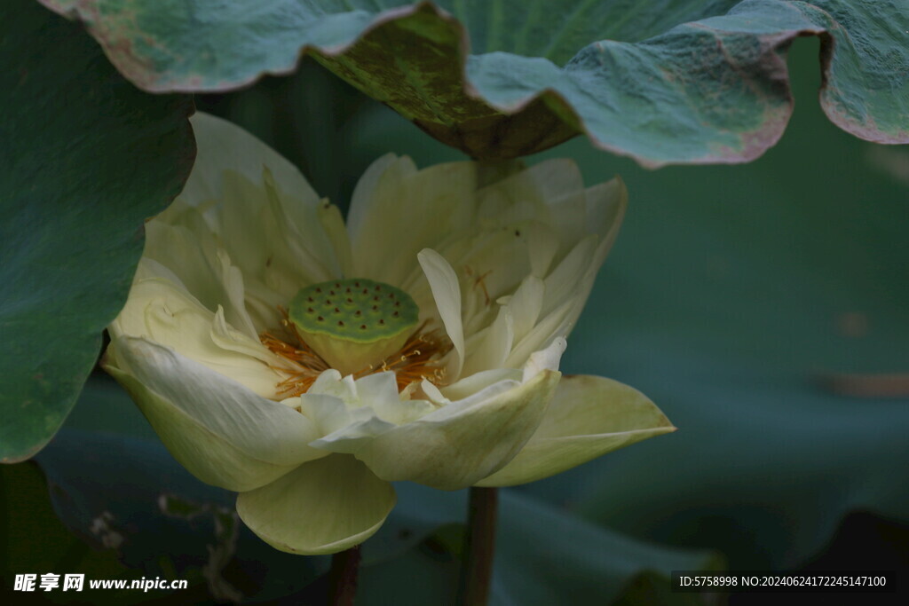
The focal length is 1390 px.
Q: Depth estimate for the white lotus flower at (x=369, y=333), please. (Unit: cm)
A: 41.9 centimetres
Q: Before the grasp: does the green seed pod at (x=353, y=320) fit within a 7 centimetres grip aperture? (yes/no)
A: Yes
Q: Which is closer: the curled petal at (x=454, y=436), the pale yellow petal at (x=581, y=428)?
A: The curled petal
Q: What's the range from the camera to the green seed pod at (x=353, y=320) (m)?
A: 0.422 metres
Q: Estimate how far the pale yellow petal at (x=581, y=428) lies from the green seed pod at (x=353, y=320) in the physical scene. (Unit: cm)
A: 7.6 centimetres
